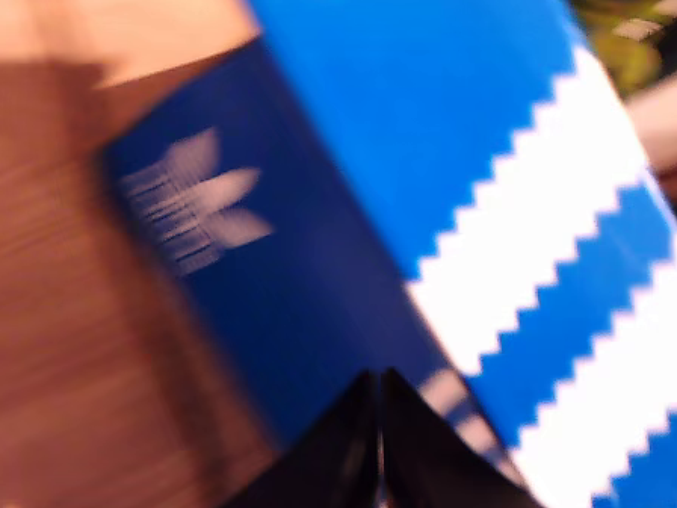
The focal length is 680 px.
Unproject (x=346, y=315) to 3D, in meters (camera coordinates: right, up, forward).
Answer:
(0.003, -0.025, 0.282)

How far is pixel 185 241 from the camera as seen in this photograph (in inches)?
12.49

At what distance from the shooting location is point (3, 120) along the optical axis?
29.9 centimetres

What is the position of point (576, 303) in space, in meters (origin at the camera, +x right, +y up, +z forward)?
(0.038, -0.008, 0.107)

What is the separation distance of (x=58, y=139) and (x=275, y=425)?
0.550ft

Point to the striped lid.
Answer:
(467,99)

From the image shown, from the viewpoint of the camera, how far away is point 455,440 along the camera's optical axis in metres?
0.100

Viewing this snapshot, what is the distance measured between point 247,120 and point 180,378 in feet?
0.415

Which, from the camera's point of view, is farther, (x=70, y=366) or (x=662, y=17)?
(x=662, y=17)

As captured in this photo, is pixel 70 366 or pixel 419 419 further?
pixel 70 366

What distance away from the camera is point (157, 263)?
1.093 feet

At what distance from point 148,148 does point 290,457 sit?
23.9 cm

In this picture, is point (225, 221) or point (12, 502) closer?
point (12, 502)

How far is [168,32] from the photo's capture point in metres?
0.400

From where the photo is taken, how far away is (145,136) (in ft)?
1.012

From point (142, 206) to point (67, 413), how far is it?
99 mm

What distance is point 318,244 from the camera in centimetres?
27.8

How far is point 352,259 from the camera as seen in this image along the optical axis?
27.1cm
